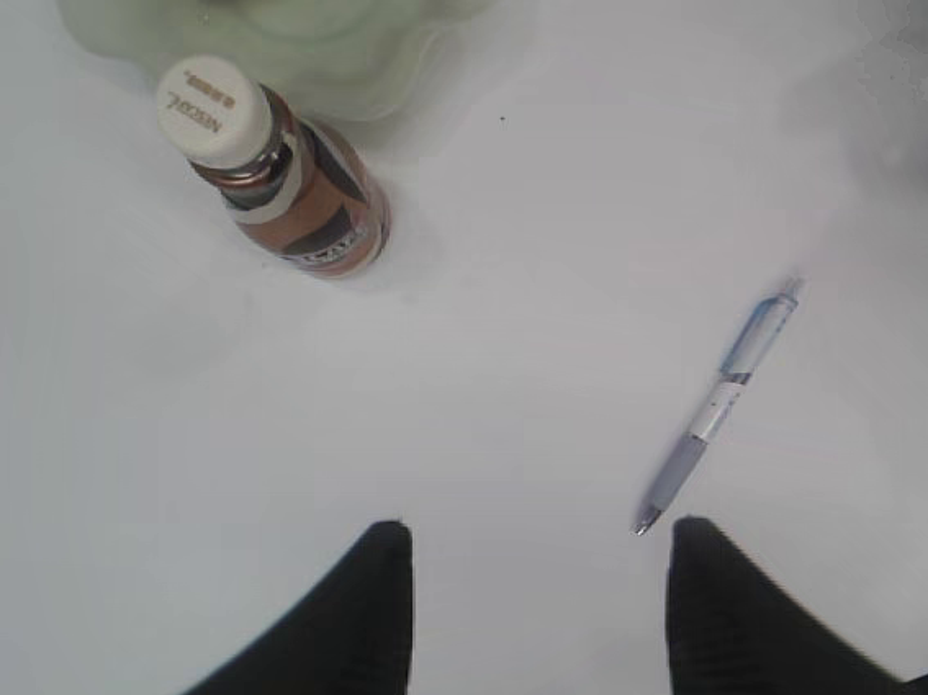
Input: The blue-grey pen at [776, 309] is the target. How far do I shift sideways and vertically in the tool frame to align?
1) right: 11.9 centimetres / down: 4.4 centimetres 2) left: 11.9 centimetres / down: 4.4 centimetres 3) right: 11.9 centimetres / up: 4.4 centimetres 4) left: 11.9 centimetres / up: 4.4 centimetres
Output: 1
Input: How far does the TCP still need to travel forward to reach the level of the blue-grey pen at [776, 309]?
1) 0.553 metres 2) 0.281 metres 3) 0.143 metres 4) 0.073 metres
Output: 2
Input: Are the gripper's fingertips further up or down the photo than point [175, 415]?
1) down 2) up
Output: 1
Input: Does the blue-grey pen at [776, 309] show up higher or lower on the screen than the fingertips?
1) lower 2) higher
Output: 2
